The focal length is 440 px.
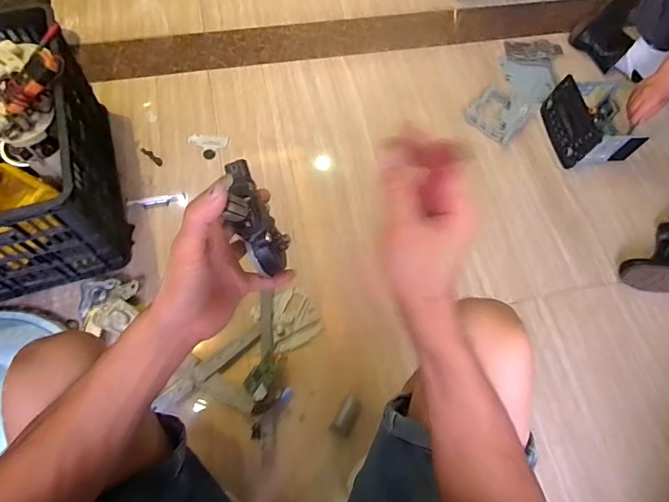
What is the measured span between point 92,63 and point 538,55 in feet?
4.043

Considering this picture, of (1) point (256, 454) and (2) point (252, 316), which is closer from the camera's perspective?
(1) point (256, 454)

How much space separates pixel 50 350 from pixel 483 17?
145.9 centimetres

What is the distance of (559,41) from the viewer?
1.281 metres

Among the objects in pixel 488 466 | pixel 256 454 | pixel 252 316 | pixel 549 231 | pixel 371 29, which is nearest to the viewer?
pixel 488 466

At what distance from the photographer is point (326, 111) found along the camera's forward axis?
1.153m

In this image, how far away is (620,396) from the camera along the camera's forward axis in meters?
0.875

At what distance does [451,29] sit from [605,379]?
1.062 metres

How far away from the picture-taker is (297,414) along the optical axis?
2.741ft

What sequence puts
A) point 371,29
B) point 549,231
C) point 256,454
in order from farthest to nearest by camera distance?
point 371,29 > point 549,231 > point 256,454

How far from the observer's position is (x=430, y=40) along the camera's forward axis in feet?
4.359

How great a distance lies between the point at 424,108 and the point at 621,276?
614mm

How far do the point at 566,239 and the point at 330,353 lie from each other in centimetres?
62.3

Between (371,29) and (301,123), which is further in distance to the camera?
(371,29)

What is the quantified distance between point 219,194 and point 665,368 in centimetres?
101.3

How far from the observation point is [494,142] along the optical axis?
1.130m

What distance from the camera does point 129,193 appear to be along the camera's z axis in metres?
1.004

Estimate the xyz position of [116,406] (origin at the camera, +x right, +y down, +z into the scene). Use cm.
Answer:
(-17.8, 12.7, 35.9)

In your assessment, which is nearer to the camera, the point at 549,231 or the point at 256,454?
the point at 256,454

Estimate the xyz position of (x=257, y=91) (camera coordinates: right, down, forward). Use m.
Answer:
(-0.207, -0.430, 1.181)

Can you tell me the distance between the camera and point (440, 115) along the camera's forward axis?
1135 millimetres

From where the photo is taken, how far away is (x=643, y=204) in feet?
3.564

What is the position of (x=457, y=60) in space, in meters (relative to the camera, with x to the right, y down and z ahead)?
(0.346, -0.538, 1.239)
